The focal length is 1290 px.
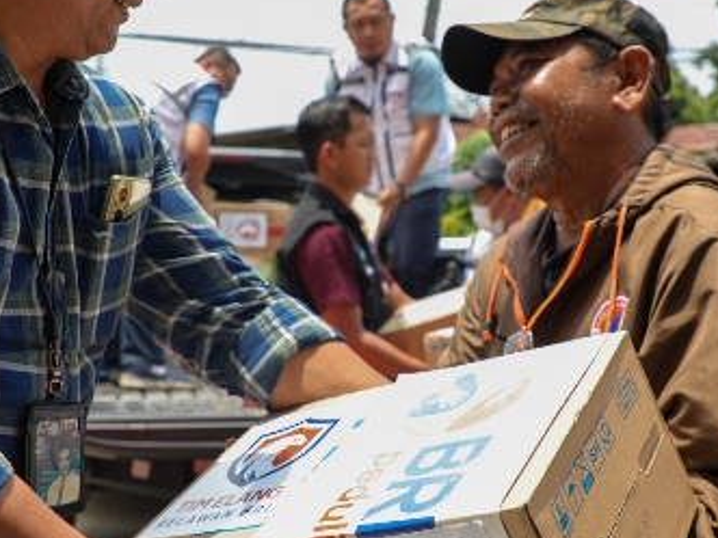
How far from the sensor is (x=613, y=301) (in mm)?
2204

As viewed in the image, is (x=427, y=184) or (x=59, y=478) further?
(x=427, y=184)

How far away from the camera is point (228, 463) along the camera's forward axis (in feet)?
6.63

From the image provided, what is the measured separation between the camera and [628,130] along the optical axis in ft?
8.16

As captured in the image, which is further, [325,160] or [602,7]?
[325,160]

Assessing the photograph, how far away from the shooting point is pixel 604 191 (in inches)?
97.5

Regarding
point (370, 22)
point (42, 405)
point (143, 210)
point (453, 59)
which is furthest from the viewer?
point (370, 22)

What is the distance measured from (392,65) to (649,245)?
460 cm

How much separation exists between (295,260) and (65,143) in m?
2.95

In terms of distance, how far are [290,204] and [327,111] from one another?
3.87 meters

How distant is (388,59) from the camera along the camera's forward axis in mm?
6649

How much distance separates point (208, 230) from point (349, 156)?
8.90ft

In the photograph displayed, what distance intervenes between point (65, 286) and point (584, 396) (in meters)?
0.78

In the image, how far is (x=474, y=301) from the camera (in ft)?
9.17

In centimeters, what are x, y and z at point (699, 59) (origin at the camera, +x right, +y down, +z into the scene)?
(837, -516, 3199)

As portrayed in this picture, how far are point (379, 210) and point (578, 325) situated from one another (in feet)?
13.9

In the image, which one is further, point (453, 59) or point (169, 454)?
point (169, 454)

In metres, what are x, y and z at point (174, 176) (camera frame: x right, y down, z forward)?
(-0.33, -0.17, 2.33)

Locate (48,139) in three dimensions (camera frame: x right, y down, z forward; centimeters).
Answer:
(-45, -19, 188)

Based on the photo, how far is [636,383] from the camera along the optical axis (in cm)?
180

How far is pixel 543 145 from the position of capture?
8.12 ft

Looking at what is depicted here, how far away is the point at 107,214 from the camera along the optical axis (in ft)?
6.54

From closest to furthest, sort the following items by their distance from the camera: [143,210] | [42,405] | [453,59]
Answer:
[42,405], [143,210], [453,59]
